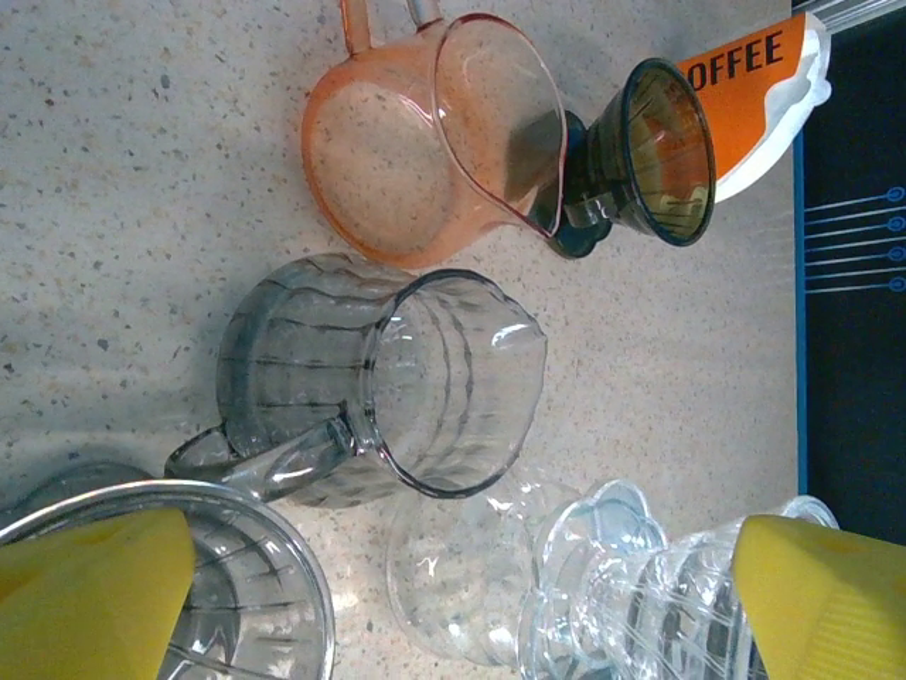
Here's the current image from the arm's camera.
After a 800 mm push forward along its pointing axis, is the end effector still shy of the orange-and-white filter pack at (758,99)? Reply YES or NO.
NO.
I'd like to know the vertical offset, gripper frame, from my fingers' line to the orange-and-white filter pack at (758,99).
Up: 47 mm.
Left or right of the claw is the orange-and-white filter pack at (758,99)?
Right.
